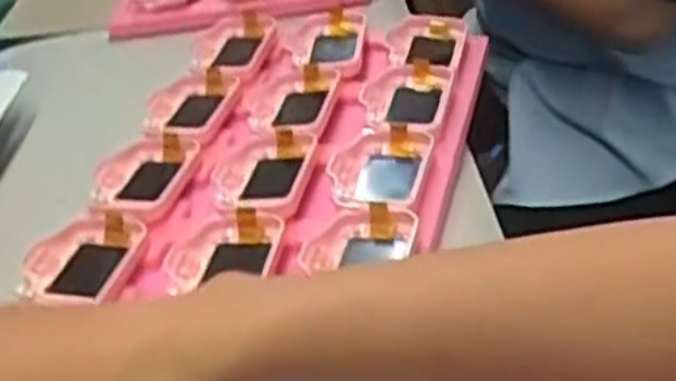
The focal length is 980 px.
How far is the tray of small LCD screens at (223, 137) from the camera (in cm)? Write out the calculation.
Edge pixels: (26, 258), (456, 187)
Physical span ≈ 29.7 cm
Span in pixels = √((456 - 26)² + (258 - 187)²) = 436 px
Depth = focal length · physical span / span in pixels = 980 · 29.7 / 436 = 66.8 cm
